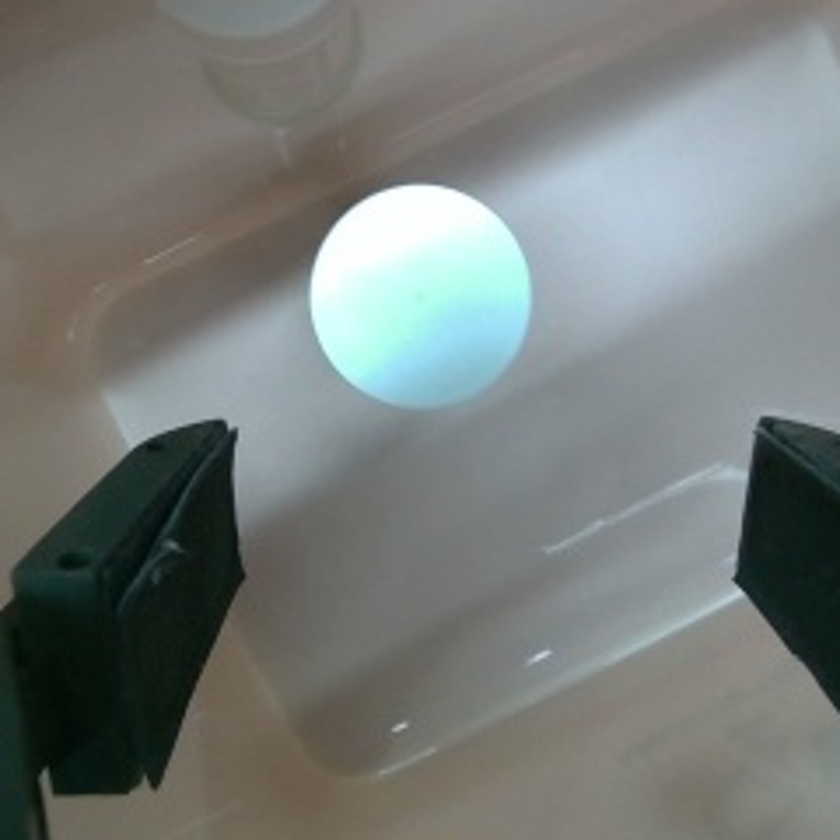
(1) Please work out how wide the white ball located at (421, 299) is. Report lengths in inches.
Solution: ~1.5 in.
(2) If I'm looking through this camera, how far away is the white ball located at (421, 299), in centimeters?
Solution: ~13.5 cm.
